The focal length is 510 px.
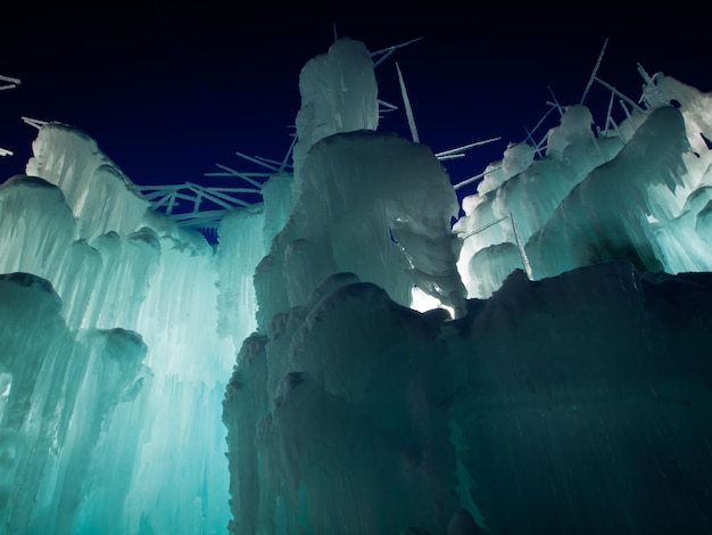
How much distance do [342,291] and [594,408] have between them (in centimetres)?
290

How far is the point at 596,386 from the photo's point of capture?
17.0 ft

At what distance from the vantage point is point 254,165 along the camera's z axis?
17.3 metres

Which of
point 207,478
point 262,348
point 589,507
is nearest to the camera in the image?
point 589,507

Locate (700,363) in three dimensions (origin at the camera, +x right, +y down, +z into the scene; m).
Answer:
(3.37, 0.94, 5.01)

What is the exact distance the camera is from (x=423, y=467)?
5180mm

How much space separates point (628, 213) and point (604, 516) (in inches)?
251

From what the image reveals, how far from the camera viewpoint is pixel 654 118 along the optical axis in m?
9.29

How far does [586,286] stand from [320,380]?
121 inches

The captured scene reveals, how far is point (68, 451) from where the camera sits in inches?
379

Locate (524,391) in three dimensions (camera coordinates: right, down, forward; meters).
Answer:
(1.80, 1.31, 5.45)

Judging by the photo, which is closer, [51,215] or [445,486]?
[445,486]

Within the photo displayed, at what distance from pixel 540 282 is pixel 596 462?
1.86 metres

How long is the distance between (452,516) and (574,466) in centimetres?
132

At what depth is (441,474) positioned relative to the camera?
514 centimetres

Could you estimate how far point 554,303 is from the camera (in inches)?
215

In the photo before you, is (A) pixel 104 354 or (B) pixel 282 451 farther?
(A) pixel 104 354

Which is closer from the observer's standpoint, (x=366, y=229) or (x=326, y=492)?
(x=326, y=492)

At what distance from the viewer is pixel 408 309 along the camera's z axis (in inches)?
238

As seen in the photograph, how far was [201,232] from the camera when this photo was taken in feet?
52.7

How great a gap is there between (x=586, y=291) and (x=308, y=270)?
406 centimetres

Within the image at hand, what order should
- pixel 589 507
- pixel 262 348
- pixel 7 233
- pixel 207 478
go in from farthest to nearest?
pixel 207 478 → pixel 7 233 → pixel 262 348 → pixel 589 507

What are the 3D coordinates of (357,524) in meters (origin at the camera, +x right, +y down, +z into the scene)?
(0.02, 2.48, 4.94)
